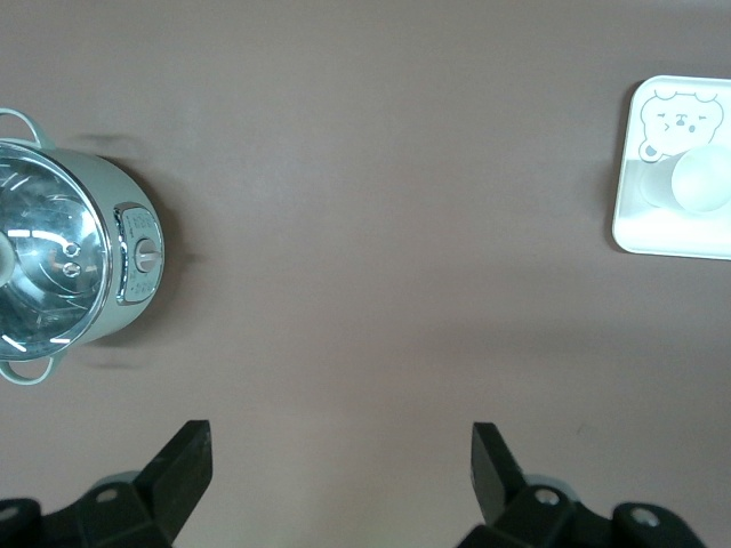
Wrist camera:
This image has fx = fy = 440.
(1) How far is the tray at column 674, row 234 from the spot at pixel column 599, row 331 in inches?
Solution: 6.2 in
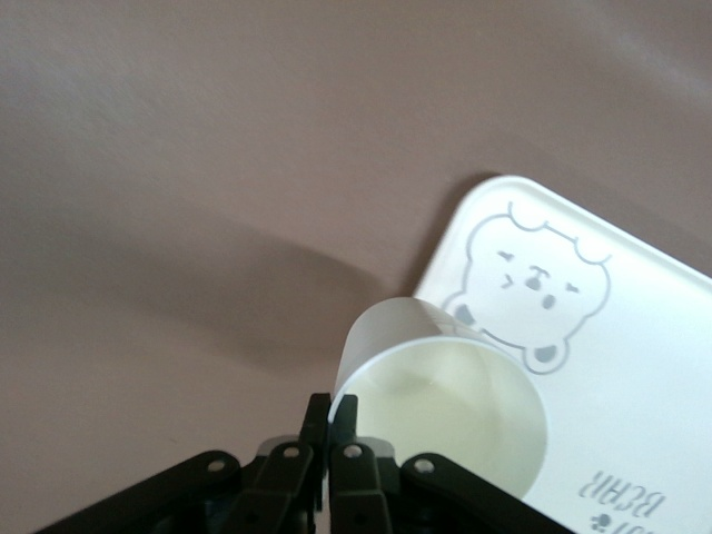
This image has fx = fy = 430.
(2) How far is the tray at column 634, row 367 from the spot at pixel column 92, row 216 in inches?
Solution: 13.8 in
